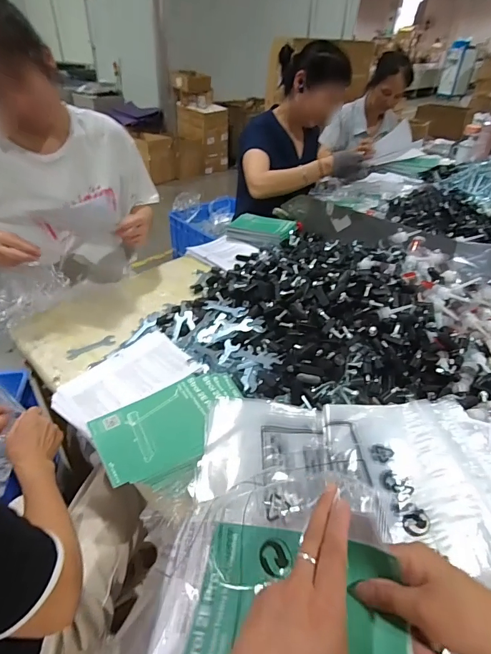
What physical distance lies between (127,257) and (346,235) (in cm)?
65.0

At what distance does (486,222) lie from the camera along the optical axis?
39.84 inches

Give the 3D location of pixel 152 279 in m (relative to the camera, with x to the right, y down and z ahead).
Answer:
(-0.240, -0.121, 1.000)

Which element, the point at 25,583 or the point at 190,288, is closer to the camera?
the point at 25,583

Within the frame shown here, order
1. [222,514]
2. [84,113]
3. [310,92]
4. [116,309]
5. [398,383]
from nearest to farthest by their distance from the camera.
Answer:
[222,514] < [398,383] < [116,309] < [84,113] < [310,92]

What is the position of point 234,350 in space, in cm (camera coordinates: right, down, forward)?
(-2.0, 4.4, 72.3)

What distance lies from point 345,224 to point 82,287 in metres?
0.718

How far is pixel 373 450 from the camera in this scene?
1.752 feet

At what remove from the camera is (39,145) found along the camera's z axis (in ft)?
2.962

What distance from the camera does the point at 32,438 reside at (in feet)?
1.917

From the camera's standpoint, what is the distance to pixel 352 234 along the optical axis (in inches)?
42.24

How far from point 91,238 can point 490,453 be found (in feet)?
3.377

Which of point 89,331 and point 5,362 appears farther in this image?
point 5,362

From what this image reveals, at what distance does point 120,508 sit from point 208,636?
404 mm

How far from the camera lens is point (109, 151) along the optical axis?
1.007 m

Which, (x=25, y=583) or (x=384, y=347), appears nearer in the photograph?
(x=25, y=583)

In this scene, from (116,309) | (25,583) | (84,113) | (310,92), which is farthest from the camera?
(310,92)

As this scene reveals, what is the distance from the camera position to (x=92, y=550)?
61.6cm

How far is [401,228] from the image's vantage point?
3.099 feet

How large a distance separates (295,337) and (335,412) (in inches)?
7.03

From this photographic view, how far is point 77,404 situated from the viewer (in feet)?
2.122

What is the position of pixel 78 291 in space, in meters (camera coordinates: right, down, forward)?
(-0.412, -0.087, 0.959)

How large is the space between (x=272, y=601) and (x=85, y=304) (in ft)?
2.569
